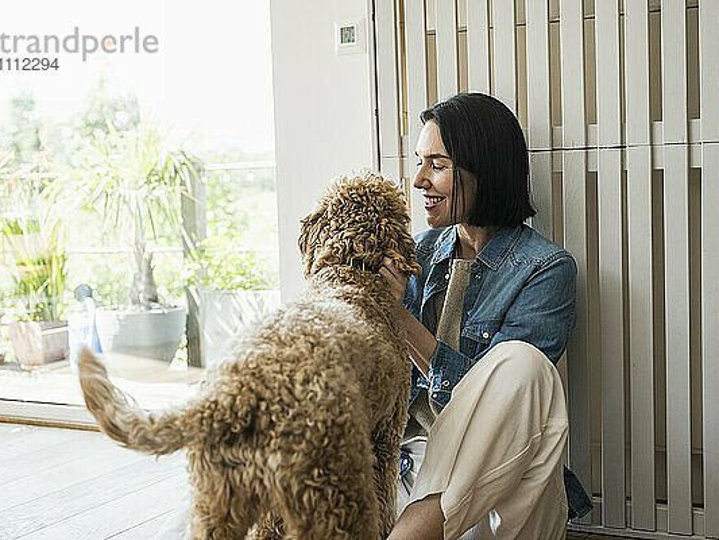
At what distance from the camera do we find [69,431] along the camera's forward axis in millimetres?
3756

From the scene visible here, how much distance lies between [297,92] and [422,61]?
520mm

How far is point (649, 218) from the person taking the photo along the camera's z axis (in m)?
2.28

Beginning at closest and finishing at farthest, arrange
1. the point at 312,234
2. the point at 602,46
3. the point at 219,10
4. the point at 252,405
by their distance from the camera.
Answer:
the point at 252,405, the point at 312,234, the point at 602,46, the point at 219,10

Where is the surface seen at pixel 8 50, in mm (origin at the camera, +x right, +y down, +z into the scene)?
(-1507, -942, 3993)

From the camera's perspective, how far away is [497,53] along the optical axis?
8.01ft

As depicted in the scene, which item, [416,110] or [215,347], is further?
[215,347]

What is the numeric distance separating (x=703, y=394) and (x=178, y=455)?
189 cm

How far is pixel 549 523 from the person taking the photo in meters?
2.10

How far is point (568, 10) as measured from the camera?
7.68 feet

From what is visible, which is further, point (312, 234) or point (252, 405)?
point (312, 234)

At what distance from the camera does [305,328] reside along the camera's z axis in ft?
4.96

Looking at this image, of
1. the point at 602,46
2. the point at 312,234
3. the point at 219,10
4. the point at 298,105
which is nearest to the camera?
the point at 312,234

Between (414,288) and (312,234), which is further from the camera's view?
(414,288)

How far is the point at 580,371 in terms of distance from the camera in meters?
2.38

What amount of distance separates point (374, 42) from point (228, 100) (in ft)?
3.66

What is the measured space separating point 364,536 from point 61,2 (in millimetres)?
3076

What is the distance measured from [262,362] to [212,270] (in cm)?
230

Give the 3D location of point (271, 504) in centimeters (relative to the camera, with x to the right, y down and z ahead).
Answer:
(-14, 37, 145)

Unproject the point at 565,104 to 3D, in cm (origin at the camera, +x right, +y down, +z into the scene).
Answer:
(53, -42, 236)

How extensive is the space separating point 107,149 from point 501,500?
2493mm

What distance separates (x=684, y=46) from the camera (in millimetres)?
2215

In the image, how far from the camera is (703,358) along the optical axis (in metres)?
2.24
